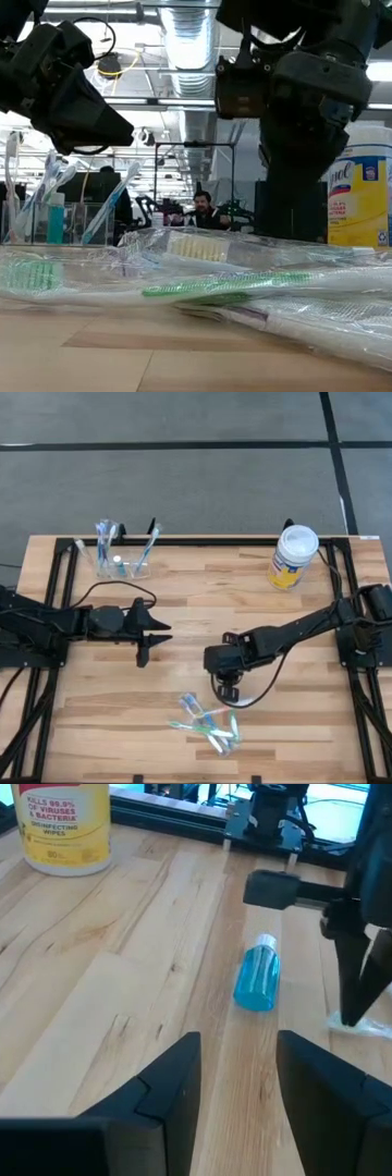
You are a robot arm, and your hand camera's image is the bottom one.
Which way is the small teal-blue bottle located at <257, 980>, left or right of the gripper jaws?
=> right
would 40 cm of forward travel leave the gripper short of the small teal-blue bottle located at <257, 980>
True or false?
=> false
